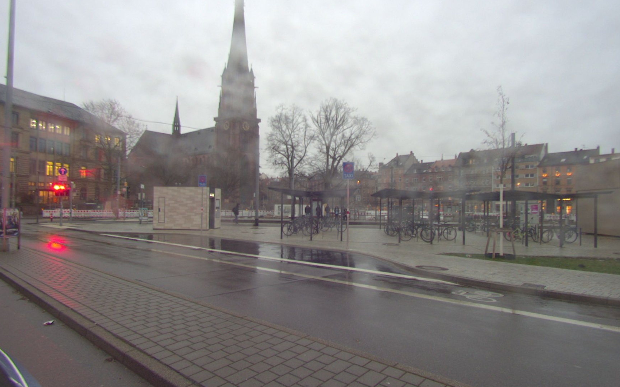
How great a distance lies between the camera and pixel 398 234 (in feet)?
60.0

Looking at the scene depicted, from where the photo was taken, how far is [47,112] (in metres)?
73.7

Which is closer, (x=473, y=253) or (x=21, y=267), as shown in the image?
(x=21, y=267)

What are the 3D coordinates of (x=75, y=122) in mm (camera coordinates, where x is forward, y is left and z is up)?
(64004, 42465, 12495)

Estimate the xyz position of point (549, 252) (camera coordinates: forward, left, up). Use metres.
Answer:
(14.64, -9.64, -2.32)

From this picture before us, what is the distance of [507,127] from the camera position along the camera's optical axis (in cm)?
1278

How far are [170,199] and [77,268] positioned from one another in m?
16.2

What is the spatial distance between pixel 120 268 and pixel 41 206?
43.9 metres

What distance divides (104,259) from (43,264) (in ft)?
6.06

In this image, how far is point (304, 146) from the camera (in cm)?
6734

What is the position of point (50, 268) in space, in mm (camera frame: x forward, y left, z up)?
(7423, 5486, -1553)

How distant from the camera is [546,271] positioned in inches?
358

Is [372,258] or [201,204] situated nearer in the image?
[372,258]

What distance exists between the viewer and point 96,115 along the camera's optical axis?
6330cm

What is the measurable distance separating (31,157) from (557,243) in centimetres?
8432

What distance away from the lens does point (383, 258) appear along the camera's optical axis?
35.7ft

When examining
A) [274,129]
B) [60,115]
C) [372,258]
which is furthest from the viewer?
[60,115]

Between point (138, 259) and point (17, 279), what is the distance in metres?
3.57

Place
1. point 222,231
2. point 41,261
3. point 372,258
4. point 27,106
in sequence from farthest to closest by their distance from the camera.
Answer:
point 27,106, point 222,231, point 372,258, point 41,261

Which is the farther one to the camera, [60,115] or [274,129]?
[60,115]

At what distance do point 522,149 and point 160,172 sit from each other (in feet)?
253

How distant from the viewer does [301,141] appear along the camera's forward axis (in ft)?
220

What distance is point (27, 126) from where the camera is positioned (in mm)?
67566
